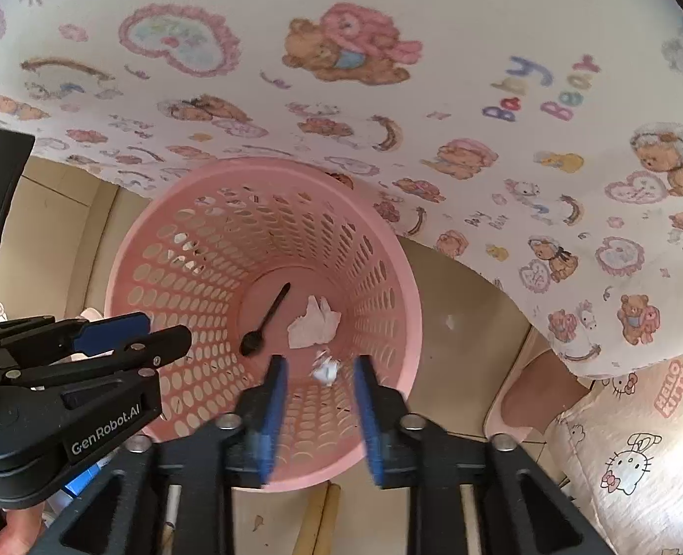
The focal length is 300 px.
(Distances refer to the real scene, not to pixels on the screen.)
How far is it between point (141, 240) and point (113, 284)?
0.044m

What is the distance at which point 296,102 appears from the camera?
9.1 centimetres

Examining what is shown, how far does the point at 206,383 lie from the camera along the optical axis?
286mm

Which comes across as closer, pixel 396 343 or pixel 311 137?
pixel 311 137

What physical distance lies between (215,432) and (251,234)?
0.863ft

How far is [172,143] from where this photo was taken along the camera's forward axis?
0.497 feet

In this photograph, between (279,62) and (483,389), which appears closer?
(279,62)

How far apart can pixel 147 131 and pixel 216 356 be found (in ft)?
0.912

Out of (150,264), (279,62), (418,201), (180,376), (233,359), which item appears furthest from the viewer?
(233,359)

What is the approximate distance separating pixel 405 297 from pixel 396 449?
12.2cm

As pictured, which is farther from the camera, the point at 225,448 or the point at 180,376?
the point at 180,376

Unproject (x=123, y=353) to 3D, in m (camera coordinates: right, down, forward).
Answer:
(-0.090, 0.031, 0.099)

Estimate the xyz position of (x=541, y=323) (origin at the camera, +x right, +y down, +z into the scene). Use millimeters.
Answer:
(147, 32, 186)

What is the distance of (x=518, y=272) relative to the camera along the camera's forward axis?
0.197 m

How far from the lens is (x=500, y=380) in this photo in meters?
0.386

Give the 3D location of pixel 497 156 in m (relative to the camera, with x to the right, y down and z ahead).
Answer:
(0.060, -0.046, 0.098)

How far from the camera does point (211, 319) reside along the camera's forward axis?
346 mm

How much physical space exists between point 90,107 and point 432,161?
158 millimetres

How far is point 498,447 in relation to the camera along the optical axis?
66 mm

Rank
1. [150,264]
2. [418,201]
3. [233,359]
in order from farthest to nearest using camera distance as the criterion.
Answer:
[233,359] > [150,264] > [418,201]

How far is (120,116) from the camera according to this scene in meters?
0.099

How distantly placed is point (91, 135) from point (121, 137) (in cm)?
2.1

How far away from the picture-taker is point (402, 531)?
1.193ft
